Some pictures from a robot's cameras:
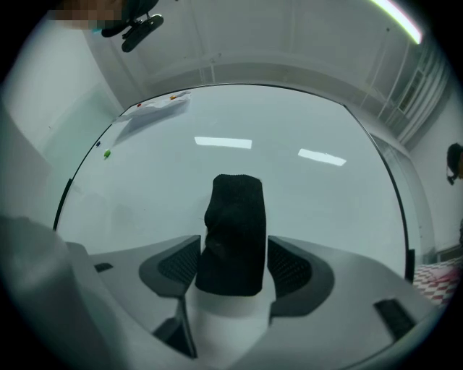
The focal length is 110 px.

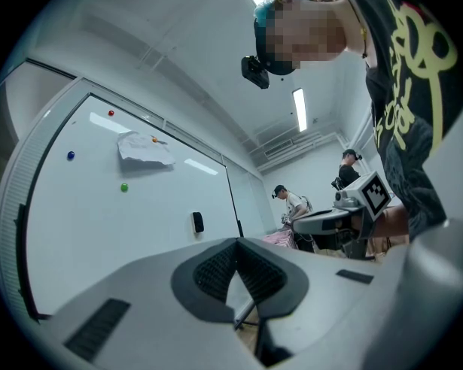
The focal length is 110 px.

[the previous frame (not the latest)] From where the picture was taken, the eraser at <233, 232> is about 8cm away.
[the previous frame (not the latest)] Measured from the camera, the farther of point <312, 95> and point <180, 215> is point <312, 95>.
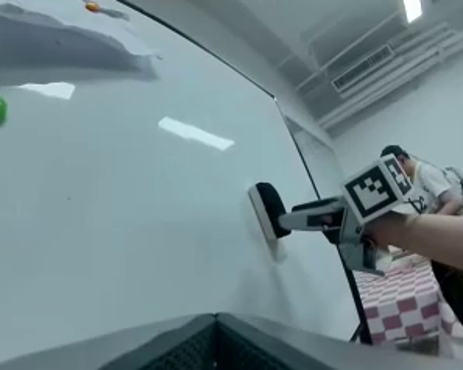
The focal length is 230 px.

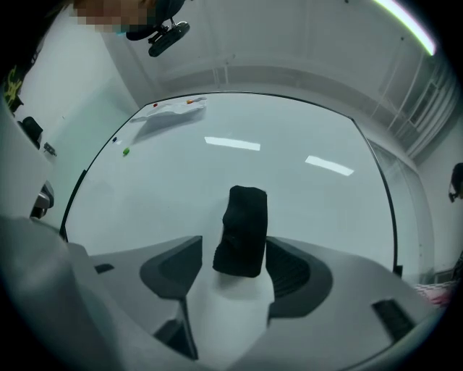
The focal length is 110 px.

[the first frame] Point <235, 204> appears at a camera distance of 9cm.
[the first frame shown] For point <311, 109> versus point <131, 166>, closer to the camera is point <131, 166>.
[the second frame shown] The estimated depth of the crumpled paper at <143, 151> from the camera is 40cm.
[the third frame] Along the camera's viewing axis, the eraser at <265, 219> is 42cm out.
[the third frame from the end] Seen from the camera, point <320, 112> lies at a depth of 218cm.
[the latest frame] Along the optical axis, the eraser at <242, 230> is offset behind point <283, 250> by 2cm.
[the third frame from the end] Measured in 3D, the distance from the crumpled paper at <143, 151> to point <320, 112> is 364cm.
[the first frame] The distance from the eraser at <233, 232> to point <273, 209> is 6cm.
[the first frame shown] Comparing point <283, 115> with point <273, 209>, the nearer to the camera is point <273, 209>.
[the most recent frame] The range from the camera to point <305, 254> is 6cm.
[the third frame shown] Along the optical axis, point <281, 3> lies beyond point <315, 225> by 160cm.
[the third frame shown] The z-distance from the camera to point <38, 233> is 16cm.
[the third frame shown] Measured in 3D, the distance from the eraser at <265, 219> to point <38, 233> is 34cm.
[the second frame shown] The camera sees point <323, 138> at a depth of 260cm.
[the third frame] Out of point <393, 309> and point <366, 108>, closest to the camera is point <393, 309>.
